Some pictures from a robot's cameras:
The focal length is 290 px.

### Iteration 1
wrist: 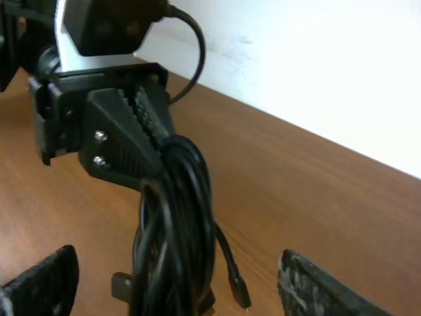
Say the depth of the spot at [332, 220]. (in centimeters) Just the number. 54
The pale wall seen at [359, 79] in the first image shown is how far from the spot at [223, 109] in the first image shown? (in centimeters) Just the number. 34
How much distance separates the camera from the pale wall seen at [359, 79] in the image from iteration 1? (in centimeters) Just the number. 63

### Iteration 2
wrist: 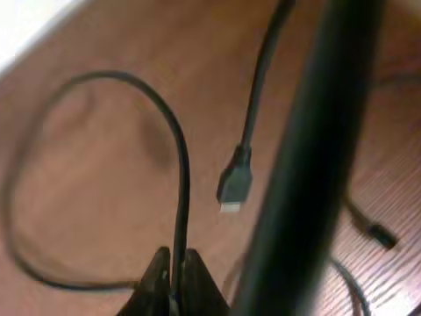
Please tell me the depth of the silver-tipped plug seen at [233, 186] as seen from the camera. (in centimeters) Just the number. 29

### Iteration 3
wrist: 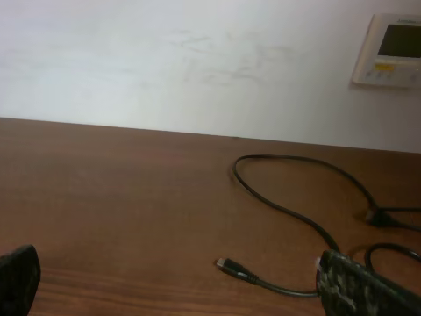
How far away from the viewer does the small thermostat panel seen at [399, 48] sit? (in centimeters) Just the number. 57
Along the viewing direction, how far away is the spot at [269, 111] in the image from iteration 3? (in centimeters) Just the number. 63

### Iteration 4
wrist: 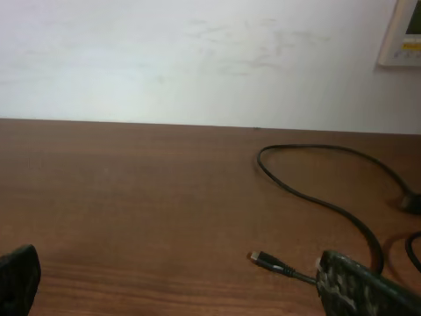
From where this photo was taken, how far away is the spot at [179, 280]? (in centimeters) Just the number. 29
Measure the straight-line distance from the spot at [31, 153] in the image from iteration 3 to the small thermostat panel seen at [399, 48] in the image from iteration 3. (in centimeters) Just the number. 71
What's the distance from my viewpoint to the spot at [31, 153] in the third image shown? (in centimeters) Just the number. 48
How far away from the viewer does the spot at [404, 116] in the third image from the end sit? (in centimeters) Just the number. 31
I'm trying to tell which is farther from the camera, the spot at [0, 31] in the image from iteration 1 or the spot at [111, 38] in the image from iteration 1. spot at [0, 31] in the image from iteration 1
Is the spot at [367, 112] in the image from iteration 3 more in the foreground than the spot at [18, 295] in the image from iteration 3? no
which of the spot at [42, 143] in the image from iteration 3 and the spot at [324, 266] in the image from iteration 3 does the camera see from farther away spot at [42, 143] in the image from iteration 3
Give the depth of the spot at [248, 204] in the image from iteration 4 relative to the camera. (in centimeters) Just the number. 40
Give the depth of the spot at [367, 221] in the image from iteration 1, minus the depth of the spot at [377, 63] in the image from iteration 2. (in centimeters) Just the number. 22
